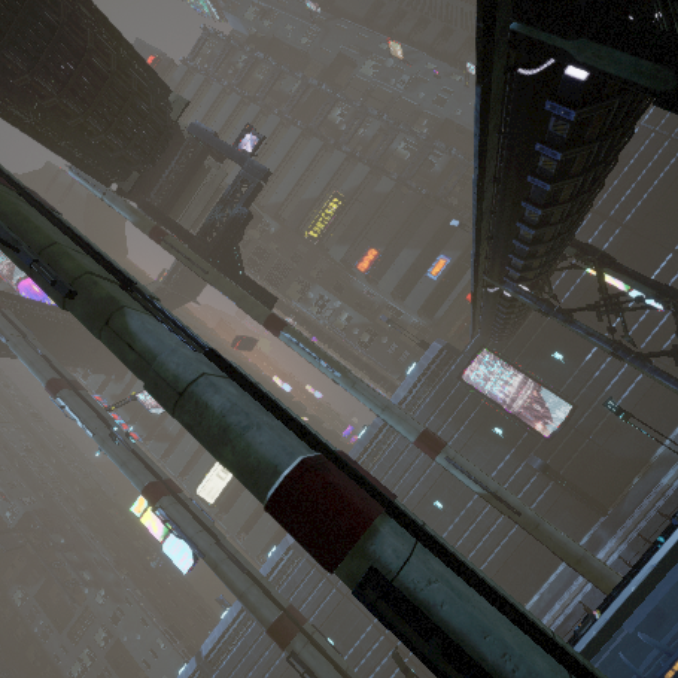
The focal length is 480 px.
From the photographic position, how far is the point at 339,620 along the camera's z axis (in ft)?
106

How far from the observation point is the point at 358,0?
5628cm

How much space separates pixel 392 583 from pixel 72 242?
758 centimetres

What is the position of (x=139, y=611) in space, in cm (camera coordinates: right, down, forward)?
(-2270, 3086, 5074)

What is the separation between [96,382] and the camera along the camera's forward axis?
177 ft

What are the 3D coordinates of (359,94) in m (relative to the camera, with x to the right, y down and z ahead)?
(1.87, -26.20, 52.72)

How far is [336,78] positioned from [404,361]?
34.1 m

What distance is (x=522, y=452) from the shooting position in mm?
31223

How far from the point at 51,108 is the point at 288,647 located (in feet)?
81.9

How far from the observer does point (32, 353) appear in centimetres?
2698

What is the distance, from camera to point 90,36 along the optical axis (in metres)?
17.8

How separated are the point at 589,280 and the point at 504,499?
1844cm

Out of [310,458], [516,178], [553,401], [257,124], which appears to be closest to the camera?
[310,458]

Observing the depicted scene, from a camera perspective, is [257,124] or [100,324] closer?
[100,324]

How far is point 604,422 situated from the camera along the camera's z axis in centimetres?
3046

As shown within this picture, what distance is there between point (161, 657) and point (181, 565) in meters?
37.2

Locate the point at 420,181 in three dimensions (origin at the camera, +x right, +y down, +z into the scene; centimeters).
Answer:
(783, -1569, 4940)

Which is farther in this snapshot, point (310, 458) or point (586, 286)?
point (586, 286)

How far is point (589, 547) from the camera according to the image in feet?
91.7

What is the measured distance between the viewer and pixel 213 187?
1501 inches

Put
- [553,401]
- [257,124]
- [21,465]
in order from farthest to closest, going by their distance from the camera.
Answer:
1. [21,465]
2. [257,124]
3. [553,401]

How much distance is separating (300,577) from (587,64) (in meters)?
33.7

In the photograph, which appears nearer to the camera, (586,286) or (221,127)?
(586,286)
